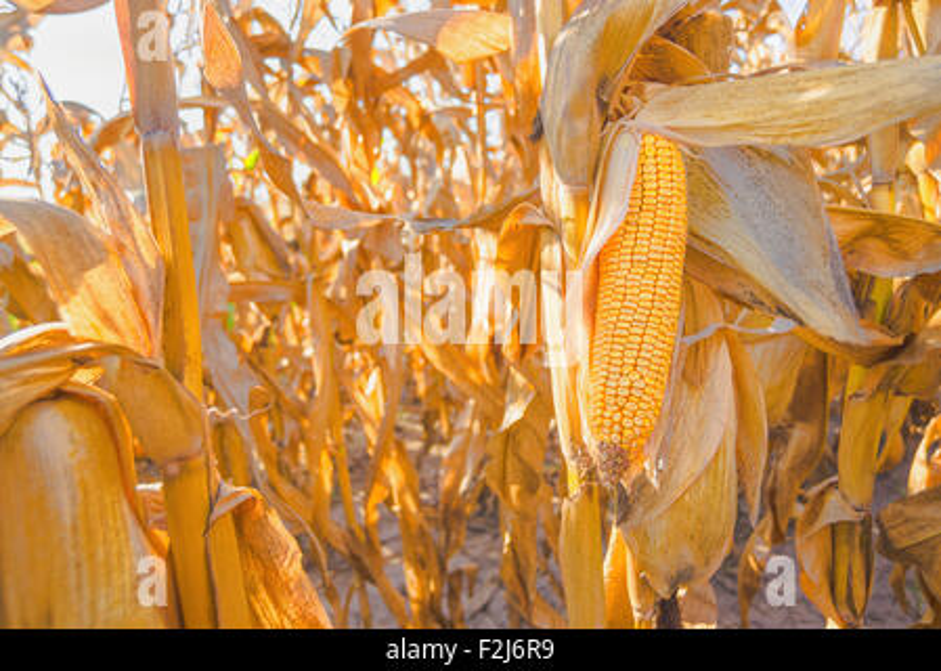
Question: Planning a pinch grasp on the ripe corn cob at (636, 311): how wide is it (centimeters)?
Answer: ~4.2 centimetres.

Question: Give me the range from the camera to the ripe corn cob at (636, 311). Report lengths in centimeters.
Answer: ~46.9 centimetres.

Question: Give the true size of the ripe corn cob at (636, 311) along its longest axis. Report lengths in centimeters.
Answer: ~18.0 centimetres.

